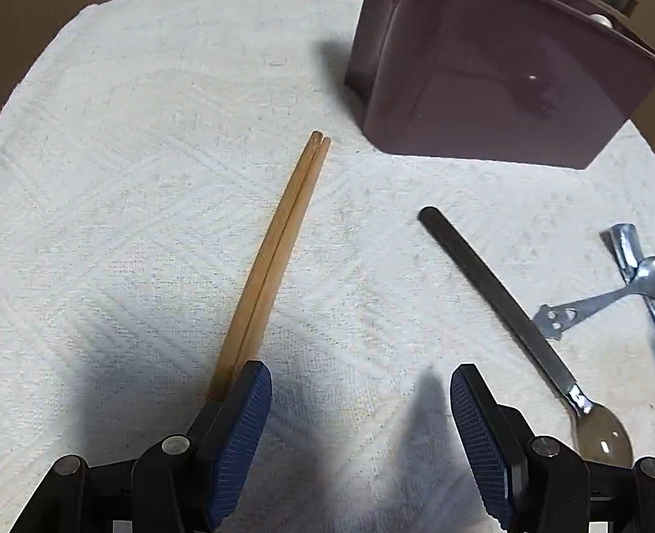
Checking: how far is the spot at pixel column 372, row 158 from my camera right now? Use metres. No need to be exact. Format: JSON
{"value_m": 0.19}
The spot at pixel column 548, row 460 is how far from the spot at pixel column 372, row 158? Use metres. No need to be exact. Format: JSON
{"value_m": 0.16}
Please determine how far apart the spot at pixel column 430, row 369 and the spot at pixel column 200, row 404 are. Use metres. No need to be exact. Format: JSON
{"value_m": 0.08}
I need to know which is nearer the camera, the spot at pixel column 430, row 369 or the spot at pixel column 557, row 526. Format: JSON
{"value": "spot at pixel column 557, row 526"}
